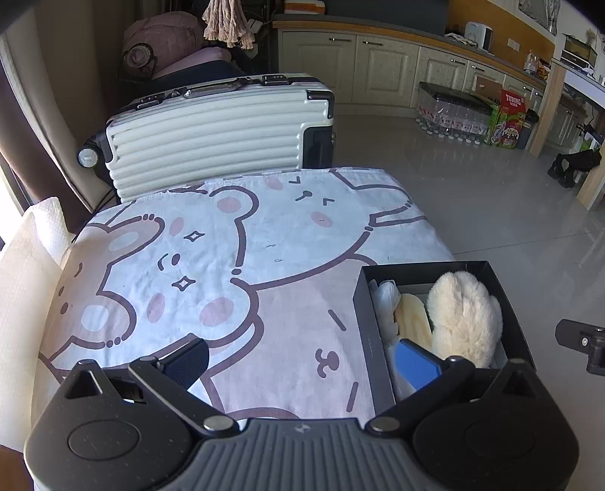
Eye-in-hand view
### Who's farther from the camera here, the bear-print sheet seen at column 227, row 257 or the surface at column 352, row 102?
the surface at column 352, row 102

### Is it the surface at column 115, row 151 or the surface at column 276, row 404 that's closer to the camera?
the surface at column 276, row 404

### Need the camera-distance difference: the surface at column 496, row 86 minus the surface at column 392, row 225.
Roughly 63.3 cm farther from the camera.

